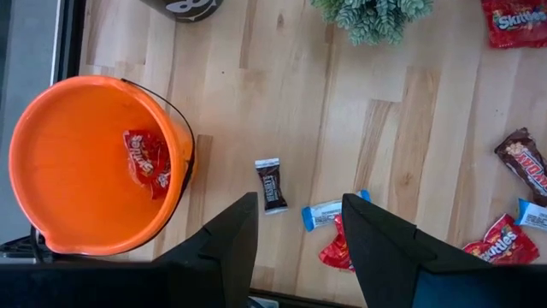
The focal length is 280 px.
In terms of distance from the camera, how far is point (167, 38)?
377 millimetres

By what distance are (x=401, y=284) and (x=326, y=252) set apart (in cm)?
31.0

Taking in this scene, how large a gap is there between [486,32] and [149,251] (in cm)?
53.6

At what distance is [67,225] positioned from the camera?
27.3 cm

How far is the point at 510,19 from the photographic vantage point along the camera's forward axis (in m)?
0.34

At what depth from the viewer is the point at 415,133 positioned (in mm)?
359

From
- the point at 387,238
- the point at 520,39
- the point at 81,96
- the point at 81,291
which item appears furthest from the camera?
the point at 520,39

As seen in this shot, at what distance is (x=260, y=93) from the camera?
0.37m

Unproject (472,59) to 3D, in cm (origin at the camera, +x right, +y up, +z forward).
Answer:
(25.0, 12.4, 34.8)

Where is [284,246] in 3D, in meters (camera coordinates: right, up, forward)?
(0.011, -0.124, 0.380)

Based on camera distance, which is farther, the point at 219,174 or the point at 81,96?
the point at 219,174

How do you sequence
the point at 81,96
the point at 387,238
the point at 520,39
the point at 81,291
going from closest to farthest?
the point at 81,291 < the point at 387,238 < the point at 81,96 < the point at 520,39

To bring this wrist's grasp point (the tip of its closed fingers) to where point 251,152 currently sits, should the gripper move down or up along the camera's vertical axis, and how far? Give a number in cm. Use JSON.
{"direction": "up", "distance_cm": 2.5}

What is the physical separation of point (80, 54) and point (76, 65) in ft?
0.06

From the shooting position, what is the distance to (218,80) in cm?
37.5

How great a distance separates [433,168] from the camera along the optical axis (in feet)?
1.18

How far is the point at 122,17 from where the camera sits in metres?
0.38

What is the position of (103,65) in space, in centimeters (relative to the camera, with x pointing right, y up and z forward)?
(-24.2, 12.8, 38.6)

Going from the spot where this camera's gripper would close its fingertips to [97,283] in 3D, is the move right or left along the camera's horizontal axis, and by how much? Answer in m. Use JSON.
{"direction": "left", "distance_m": 0.033}

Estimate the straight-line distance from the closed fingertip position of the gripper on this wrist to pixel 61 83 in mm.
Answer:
265

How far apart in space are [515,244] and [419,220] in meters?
0.12

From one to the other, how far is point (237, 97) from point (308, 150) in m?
0.12

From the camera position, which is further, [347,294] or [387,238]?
[347,294]

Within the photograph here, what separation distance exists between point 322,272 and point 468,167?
0.24 m

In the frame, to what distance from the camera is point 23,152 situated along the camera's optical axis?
26.4 centimetres

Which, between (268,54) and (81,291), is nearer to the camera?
(81,291)

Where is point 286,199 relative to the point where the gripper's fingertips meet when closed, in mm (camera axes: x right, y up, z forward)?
(5, -39, 267)
